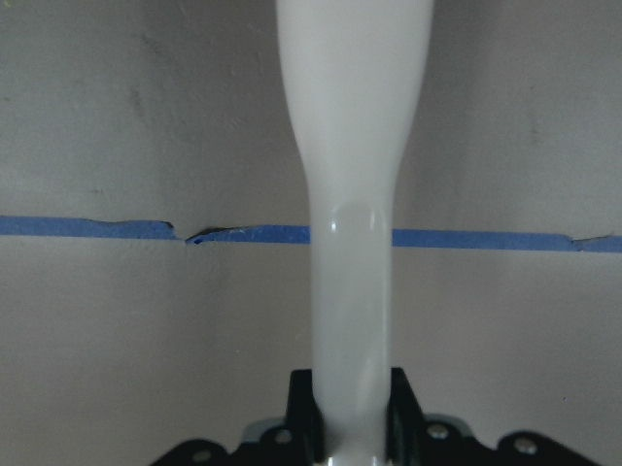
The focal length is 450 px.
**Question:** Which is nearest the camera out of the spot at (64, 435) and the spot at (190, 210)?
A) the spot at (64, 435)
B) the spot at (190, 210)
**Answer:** B

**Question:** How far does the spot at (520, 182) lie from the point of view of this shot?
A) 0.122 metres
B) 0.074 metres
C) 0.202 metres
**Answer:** C

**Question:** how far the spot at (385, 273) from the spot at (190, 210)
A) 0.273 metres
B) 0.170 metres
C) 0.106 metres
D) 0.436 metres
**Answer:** C

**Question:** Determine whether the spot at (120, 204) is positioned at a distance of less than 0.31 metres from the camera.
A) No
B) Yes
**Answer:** B

